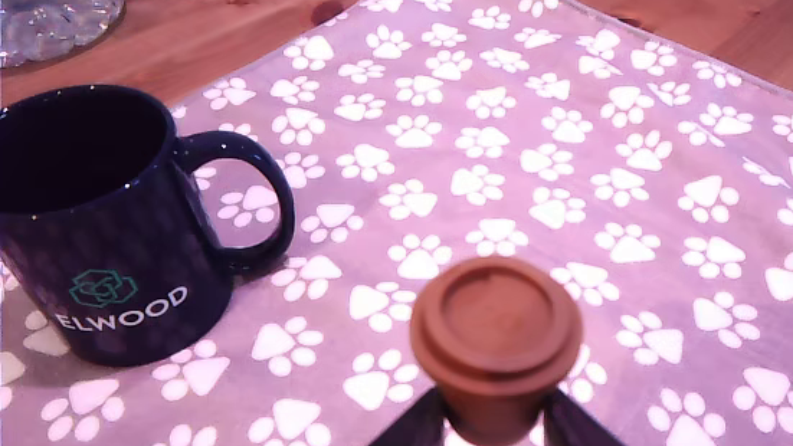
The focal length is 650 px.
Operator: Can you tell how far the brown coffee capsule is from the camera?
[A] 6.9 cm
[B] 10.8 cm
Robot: B
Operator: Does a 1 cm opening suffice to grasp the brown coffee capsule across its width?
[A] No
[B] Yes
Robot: A
